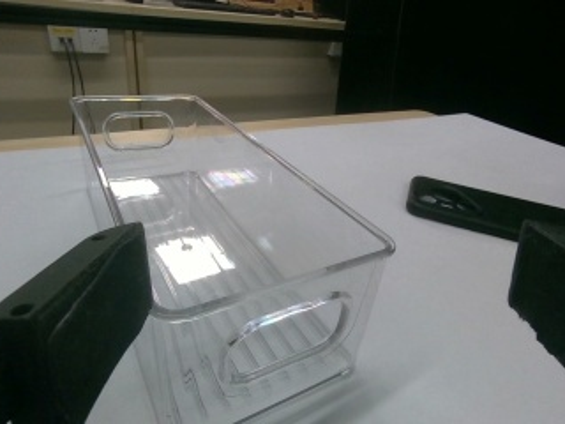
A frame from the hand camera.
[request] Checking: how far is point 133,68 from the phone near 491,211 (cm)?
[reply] 142.4 cm.
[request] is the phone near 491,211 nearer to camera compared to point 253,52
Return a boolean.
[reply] True
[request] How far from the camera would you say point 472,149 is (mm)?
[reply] 526 mm.
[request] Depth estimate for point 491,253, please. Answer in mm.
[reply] 298 mm.
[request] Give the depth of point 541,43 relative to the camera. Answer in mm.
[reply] 1062 mm.
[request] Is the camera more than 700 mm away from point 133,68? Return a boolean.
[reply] True
